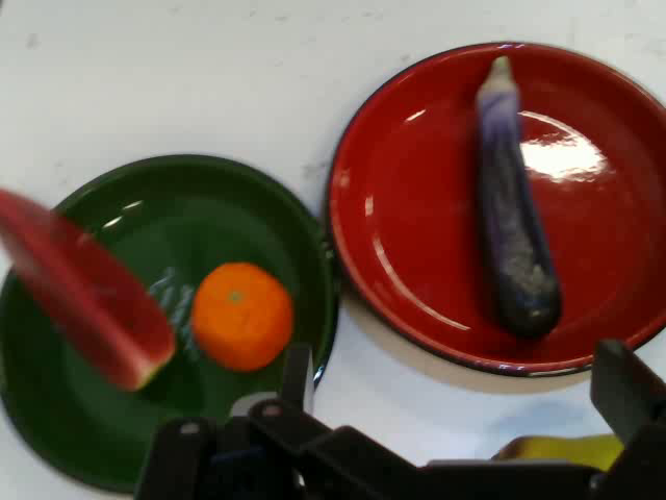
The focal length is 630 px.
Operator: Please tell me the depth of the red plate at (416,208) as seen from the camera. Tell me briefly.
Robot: 0.446 meters, roughly.
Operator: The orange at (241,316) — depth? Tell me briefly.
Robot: Roughly 0.379 meters.
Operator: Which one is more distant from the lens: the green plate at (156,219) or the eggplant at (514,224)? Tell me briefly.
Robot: The green plate, I'd say.
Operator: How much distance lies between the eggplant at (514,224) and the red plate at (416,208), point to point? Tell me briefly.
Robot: About 0.075 meters apart.
